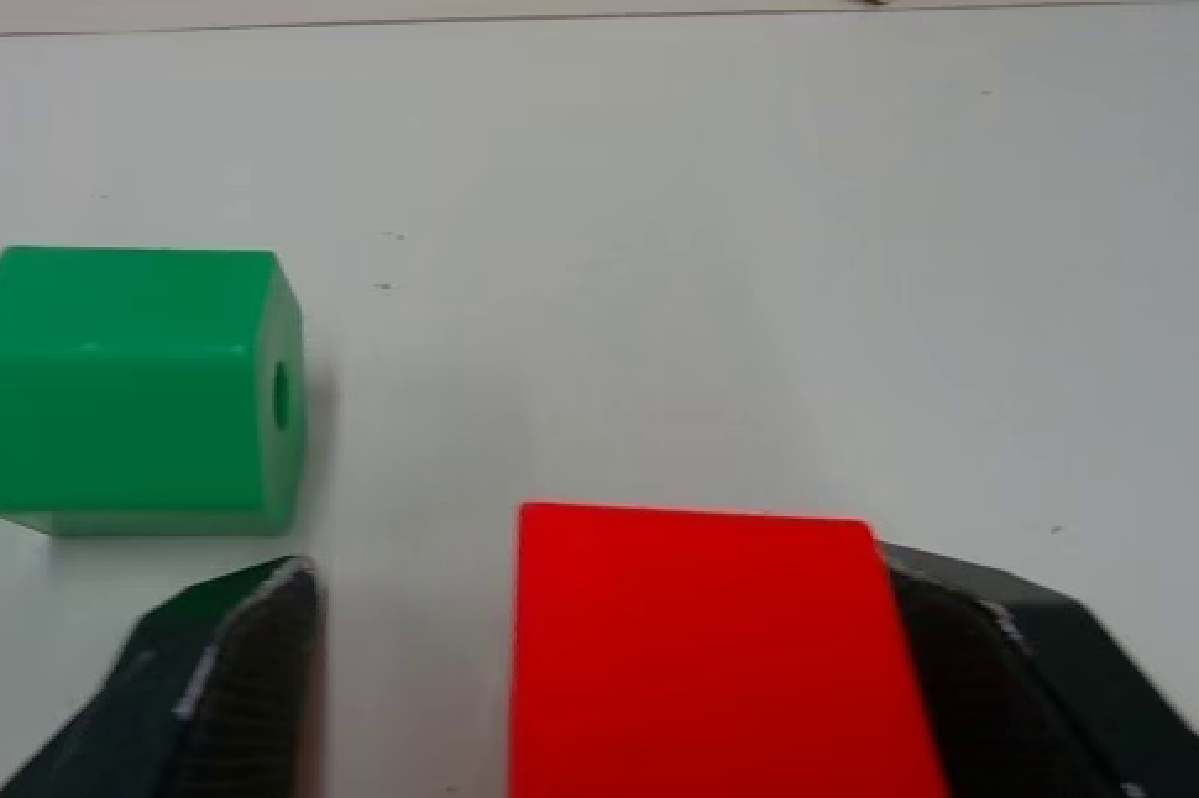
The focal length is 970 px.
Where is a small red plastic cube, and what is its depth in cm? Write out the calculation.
Pixel: (715, 725)
Endpoints: (508, 740), (940, 760)
Apparent size = sqrt((940 - 508)**2 + (760 - 740)**2) = 432 px
Actual size ~ 3.1 cm
Depth = focal length * actual size / apparent size = 970 * 3.1 / 432 = 7.0 cm
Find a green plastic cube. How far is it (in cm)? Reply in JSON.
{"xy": [132, 386], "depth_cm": 9.5}
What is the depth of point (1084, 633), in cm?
7.3
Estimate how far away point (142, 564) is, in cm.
11.4
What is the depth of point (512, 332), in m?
0.141
